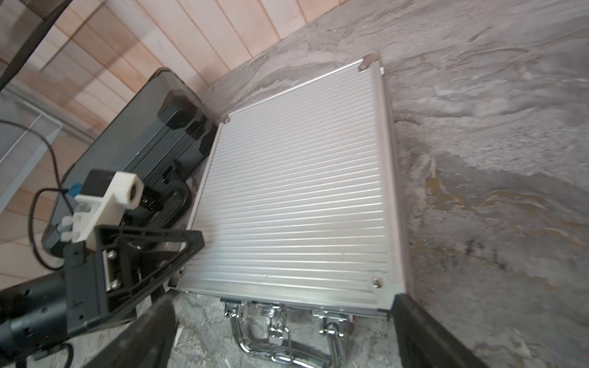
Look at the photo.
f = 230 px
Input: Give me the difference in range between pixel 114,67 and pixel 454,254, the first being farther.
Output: 37.9 cm
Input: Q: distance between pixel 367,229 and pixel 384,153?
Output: 5.5 cm
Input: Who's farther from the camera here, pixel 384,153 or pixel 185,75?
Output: Pixel 185,75
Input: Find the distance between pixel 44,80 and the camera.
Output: 58.0 cm
